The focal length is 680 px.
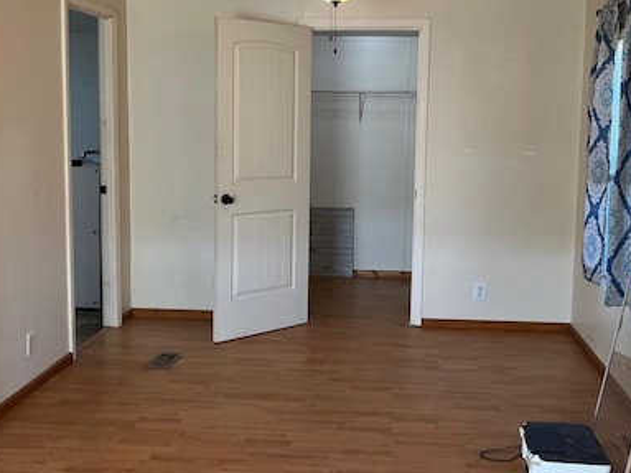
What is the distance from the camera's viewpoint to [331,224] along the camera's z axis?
21.2 feet

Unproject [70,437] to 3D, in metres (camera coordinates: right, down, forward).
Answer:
(-1.06, 0.87, 3.03)

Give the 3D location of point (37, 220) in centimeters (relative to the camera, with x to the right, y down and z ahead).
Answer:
(-140, -9, 350)

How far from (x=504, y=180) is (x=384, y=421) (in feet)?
6.84

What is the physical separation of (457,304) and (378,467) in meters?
2.15

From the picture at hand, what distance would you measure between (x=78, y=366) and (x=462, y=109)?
9.45 ft

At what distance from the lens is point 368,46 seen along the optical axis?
630 centimetres

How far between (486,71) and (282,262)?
1885 millimetres

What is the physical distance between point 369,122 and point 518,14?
2186 millimetres

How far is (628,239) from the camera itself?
3.01 m

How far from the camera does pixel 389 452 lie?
9.49ft

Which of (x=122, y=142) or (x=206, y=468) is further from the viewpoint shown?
(x=122, y=142)

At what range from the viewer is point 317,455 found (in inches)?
113

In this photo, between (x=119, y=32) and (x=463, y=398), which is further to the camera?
(x=119, y=32)

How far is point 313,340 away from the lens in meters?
4.46

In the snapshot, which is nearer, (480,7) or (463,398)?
(463,398)

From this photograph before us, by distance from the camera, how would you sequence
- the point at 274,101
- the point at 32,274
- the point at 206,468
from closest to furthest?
1. the point at 206,468
2. the point at 32,274
3. the point at 274,101

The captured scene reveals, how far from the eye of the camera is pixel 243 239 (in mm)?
4393

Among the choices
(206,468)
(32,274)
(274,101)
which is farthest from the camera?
(274,101)

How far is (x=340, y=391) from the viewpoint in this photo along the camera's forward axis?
357 centimetres

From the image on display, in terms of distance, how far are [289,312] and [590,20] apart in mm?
2756

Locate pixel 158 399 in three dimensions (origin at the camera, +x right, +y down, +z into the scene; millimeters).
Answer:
(-775, 809, 3463)

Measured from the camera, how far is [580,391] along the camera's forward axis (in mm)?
3606
